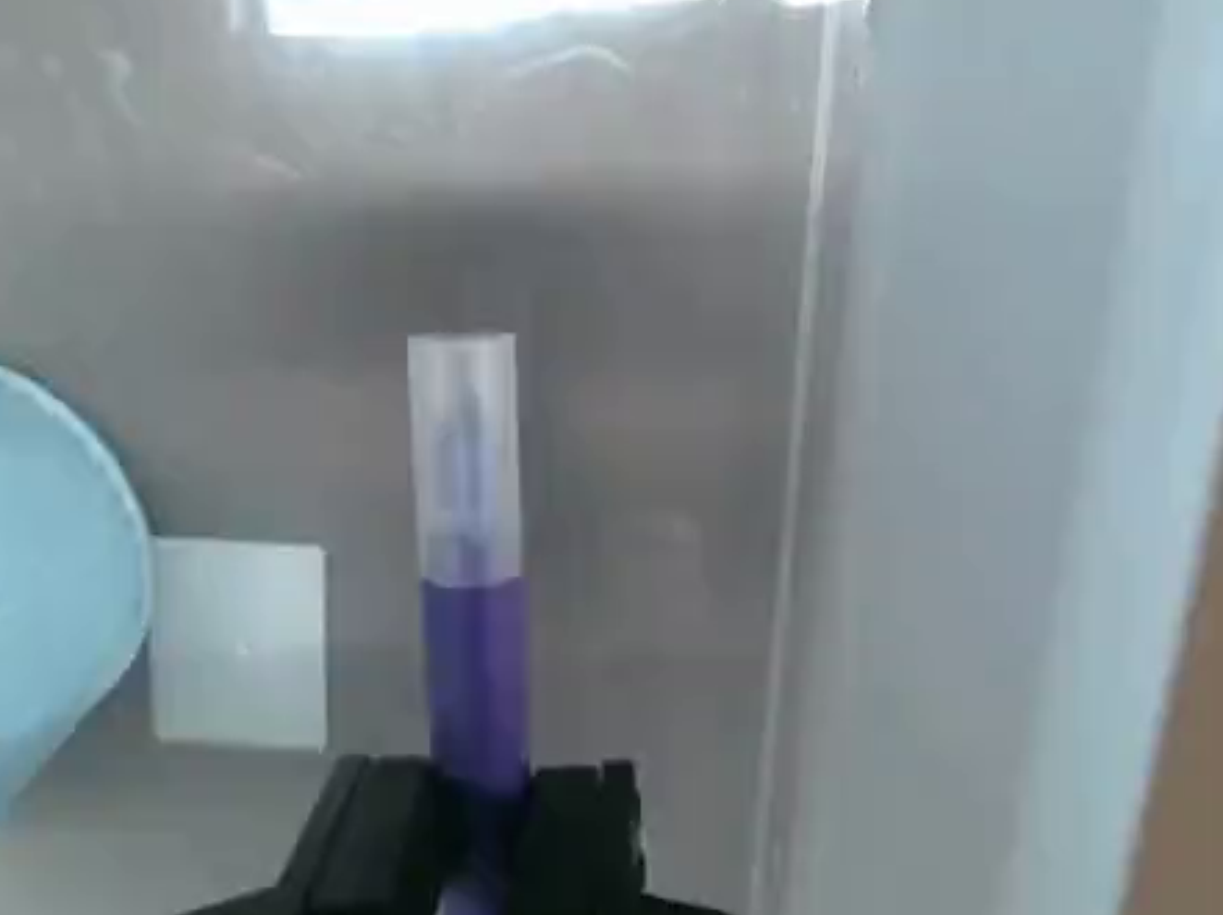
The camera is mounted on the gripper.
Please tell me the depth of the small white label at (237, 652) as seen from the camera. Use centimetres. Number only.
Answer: 21.5
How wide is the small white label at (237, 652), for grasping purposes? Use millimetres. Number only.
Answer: 35
